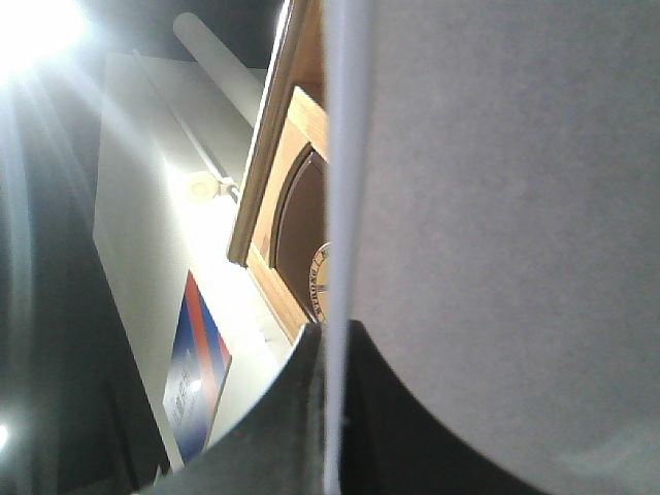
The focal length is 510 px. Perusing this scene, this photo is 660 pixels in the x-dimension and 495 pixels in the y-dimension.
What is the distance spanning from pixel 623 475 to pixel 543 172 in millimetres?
199

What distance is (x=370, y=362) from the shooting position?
3.75 inches

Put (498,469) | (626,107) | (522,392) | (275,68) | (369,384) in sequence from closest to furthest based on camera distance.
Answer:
(498,469), (369,384), (626,107), (522,392), (275,68)

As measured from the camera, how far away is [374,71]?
277 mm

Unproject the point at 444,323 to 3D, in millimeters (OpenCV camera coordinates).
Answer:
(71, 58, 316)

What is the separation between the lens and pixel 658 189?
0.212m

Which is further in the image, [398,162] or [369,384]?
[398,162]

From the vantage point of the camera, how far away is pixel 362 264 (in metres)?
0.308

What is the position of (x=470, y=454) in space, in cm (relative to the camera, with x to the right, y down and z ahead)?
(1.9, 3.0, 6.8)

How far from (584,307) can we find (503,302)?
0.141 ft

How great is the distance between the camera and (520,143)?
285mm

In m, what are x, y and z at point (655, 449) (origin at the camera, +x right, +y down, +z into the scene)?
(0.168, 0.113, 0.264)

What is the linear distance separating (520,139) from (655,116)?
0.224 ft

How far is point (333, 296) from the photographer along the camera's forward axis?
0.404ft

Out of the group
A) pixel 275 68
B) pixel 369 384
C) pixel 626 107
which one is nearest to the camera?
pixel 369 384

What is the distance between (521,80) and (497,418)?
202mm

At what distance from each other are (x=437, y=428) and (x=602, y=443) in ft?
0.992

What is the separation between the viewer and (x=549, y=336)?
301 mm

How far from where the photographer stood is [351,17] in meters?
0.273

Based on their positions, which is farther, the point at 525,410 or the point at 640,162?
the point at 525,410

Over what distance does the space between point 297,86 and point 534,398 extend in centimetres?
58.8

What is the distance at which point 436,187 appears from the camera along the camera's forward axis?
0.301m

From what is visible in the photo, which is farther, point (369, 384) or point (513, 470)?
point (513, 470)
